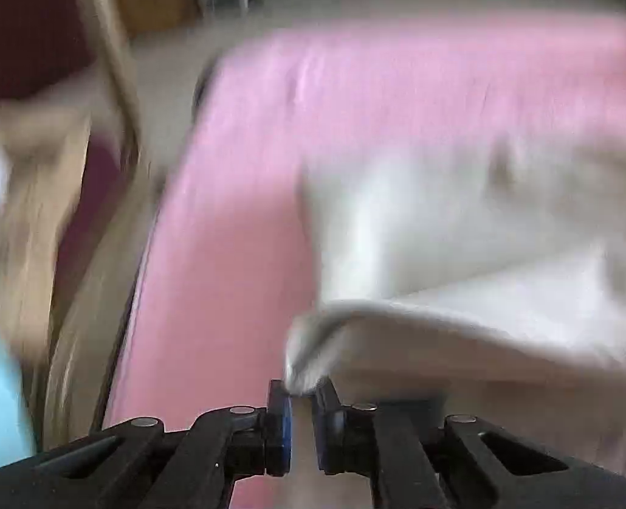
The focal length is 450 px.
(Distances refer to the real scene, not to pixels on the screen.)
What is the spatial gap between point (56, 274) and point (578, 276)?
321 millimetres

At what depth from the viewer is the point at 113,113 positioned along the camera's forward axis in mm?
422

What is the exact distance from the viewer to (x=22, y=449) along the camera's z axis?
0.192m

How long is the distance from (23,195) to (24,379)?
0.158 meters

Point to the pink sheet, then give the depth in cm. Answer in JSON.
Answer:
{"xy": [412, 78], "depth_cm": 46.5}

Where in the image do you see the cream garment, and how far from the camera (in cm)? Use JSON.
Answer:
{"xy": [536, 241], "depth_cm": 26.6}

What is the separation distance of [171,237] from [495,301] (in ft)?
0.800

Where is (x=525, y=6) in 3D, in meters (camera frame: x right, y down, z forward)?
(0.997, -1.168, 1.722)

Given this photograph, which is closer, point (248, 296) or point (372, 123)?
point (248, 296)

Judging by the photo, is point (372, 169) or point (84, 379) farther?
point (372, 169)

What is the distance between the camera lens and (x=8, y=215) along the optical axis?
28.2 centimetres

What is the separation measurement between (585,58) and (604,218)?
13.04 inches

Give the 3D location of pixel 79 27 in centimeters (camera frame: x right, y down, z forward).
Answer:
(-23.0, -23.2, 36.9)

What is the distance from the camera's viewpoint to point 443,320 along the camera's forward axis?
0.616 ft

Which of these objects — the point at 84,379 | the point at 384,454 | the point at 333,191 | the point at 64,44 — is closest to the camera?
the point at 384,454

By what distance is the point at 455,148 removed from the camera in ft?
1.191

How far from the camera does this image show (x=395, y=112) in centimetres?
42.0

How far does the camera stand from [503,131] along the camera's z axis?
14.75 inches

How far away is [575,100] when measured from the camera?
0.402m
